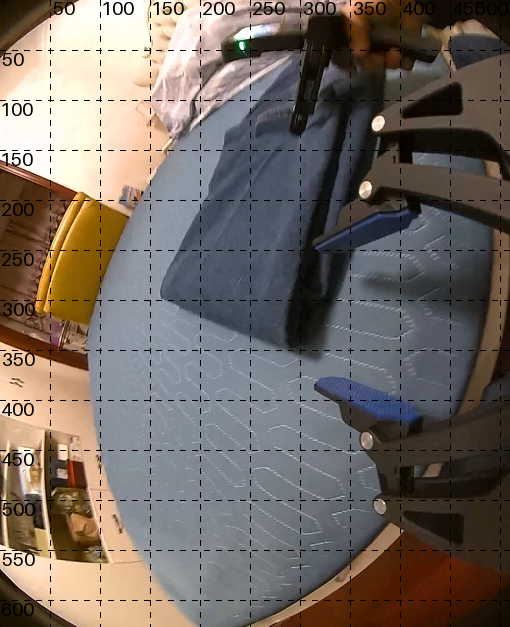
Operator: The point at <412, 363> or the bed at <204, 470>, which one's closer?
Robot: The point at <412, 363> is closest.
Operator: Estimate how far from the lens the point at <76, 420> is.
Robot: Around 55.0 inches.
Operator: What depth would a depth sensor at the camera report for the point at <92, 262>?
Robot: Its depth is about 54.4 inches.
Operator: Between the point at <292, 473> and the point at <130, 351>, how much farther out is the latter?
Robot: By about 11.6 inches.
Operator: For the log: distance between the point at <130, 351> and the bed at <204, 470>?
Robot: Looks like 12.5 inches.
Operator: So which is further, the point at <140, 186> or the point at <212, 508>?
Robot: That's the point at <140, 186>.
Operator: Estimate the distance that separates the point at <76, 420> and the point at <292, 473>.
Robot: Around 81.6 inches.
